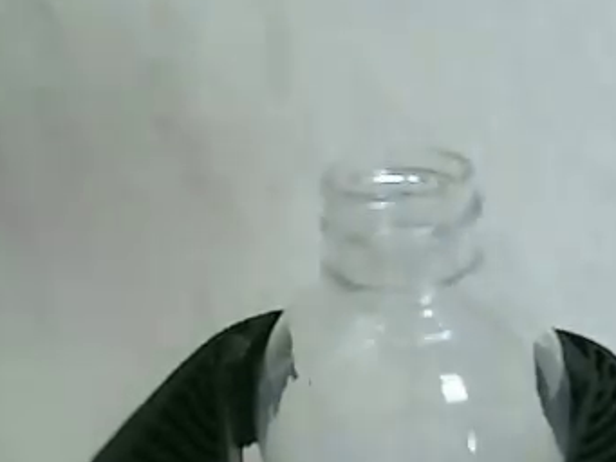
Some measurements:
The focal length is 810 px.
> i need the depth for point (x=152, y=266)
Give it in inches. Round it.
9 inches
> Is the gap between the camera and point (x=376, y=4) smaller than 4 inches? Yes or no?
No
> depth from camera for point (x=44, y=443)
Give it in inches. Round it.
9 inches
> Distance of point (x=233, y=147) from the lens, in inches? Round it.
9 inches
> Depth of point (x=302, y=152) from the viewer, in inches? Round it.
9 inches
